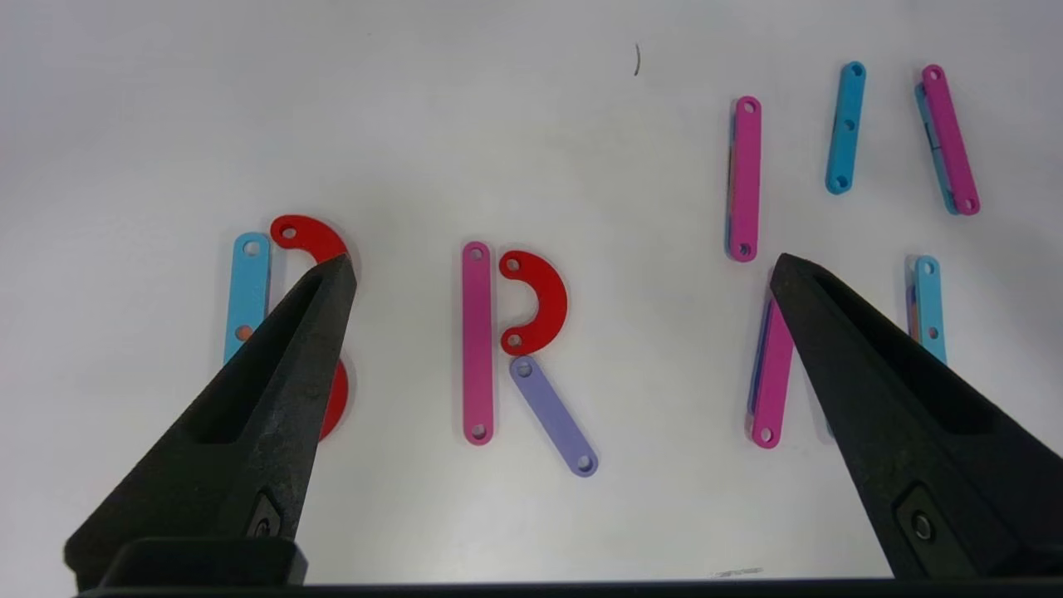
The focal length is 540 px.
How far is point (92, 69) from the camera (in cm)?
33.6
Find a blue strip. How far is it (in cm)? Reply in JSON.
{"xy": [854, 73], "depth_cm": 44.1}
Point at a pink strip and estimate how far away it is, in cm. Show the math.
Pixel: (477, 339)
Endpoints: (477, 242), (478, 444)
Span in the image = sqrt((478 - 477)**2 + (444 - 242)**2) = 202 px
Actual span ~ 13.0 cm
Depth = focal length * actual span / span in the image = 540 * 13.0 / 202 = 34.8 cm
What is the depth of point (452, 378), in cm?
34.0
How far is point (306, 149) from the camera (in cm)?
35.0
